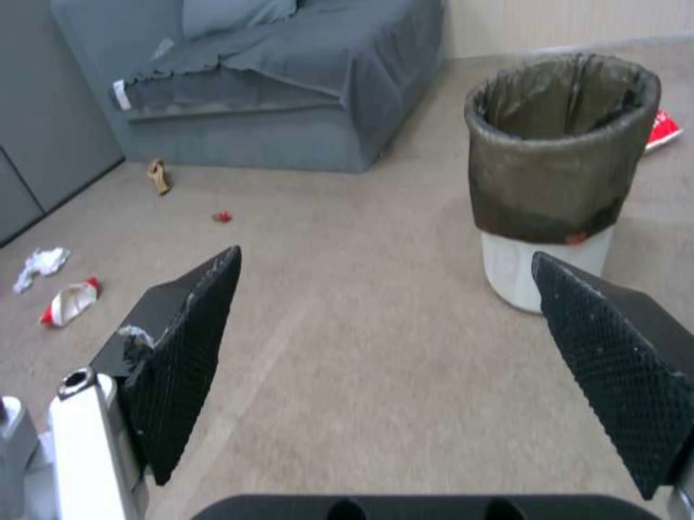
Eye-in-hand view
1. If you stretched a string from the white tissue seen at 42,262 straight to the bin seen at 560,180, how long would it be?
Roughly 155 cm
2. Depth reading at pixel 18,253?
Roughly 139 cm
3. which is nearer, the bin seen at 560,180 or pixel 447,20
The bin seen at 560,180
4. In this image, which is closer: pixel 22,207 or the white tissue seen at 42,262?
The white tissue seen at 42,262
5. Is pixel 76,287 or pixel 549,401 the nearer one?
Pixel 549,401
